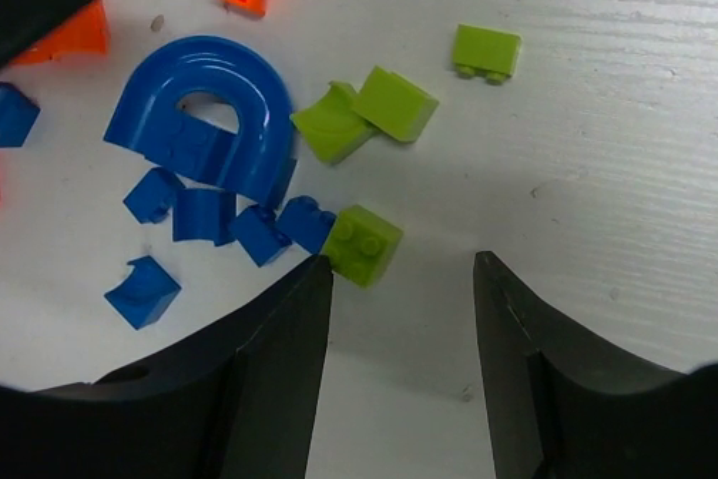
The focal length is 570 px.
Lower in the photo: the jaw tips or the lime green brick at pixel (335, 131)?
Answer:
In the photo, the jaw tips appear lower than the lime green brick at pixel (335, 131).
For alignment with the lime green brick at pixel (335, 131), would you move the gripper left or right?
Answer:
Pretty sure it's left.
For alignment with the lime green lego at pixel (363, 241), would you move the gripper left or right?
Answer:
Pretty sure it's left.
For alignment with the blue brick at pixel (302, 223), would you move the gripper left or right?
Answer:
Pretty sure it's left.
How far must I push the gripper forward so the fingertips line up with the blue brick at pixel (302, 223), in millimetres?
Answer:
About 14 millimetres, forward only.
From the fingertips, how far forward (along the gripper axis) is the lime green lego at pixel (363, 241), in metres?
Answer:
It's 0.006 metres.
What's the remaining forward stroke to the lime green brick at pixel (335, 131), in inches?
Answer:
About 1.1 inches along the axis.
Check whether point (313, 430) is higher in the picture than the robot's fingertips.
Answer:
No.
